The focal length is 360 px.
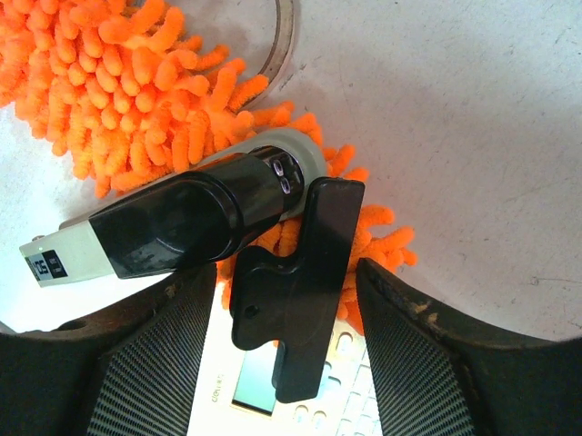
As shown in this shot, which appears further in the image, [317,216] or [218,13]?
[218,13]

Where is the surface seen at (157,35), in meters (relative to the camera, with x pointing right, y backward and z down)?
(-0.055, -0.148, -0.077)

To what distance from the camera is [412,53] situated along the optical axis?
0.176 meters

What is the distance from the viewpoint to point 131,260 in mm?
120

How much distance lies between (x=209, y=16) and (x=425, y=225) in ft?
0.506

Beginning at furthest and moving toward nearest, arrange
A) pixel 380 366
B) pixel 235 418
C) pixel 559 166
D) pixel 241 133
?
pixel 235 418 → pixel 559 166 → pixel 241 133 → pixel 380 366

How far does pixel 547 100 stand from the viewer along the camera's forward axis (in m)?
0.172

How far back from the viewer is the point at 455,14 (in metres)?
0.171

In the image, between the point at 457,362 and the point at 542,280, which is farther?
the point at 542,280

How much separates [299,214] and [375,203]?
5.6cm

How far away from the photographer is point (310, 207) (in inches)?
5.02

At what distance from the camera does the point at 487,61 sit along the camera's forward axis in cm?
17.3

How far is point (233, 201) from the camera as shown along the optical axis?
0.098m

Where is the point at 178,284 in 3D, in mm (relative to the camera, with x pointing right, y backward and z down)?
(-36, -115, 20)

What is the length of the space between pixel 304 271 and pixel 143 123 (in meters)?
0.094

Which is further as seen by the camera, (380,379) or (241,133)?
(241,133)

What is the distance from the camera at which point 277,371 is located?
150 millimetres

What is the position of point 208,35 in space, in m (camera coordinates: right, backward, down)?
(-0.042, -0.184, -0.096)

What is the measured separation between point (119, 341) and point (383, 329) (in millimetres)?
72

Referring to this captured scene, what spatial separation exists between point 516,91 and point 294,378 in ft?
0.558

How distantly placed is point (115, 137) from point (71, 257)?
5.4cm

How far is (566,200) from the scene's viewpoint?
0.582 feet

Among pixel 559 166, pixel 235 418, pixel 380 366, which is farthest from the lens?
pixel 235 418
